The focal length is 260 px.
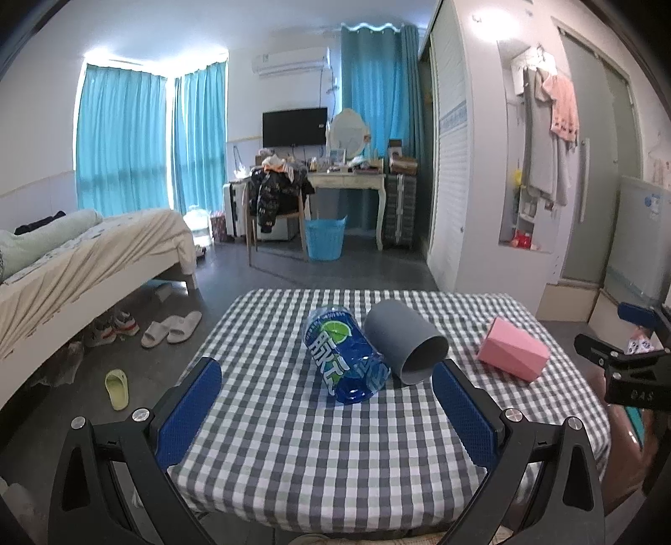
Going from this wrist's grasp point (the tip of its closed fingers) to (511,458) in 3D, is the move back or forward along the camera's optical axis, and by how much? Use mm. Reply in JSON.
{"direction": "back", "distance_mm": 87}

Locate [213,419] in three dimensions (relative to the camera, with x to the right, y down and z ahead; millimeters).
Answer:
(-120, 140, 230)

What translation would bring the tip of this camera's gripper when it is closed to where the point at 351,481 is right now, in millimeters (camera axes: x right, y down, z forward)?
(22, 132, 45)

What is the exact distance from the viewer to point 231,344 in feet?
1.141

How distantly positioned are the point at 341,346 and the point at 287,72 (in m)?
3.117

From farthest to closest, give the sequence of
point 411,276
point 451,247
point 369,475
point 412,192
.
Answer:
point 412,192 → point 411,276 → point 451,247 → point 369,475

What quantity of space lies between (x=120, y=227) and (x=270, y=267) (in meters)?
1.200

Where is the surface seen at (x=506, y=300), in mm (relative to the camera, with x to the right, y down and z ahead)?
(377, 28, 445)

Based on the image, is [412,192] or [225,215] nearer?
[412,192]

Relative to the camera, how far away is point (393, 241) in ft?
7.705

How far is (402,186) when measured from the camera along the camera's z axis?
82.08 inches

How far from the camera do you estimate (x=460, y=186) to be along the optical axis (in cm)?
115.2

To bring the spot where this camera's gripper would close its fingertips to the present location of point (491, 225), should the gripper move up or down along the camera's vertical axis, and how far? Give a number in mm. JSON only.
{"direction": "up", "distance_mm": 332}

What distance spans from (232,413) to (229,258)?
217.6 centimetres

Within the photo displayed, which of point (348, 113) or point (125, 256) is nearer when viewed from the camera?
point (125, 256)

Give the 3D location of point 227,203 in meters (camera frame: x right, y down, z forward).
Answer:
(-1.060, -0.898, 2.546)

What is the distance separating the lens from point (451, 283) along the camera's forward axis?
51.07 inches

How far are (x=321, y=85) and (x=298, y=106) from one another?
352mm

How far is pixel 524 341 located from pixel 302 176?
5.924ft

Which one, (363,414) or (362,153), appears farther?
(362,153)

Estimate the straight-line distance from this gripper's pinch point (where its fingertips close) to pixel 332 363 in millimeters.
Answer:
122

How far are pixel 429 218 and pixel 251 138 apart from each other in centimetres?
215.5

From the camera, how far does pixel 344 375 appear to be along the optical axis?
0.230 metres

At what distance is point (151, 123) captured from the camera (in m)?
2.252

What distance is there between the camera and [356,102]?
7.144ft

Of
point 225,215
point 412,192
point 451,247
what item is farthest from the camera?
point 225,215

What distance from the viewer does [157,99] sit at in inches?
85.94
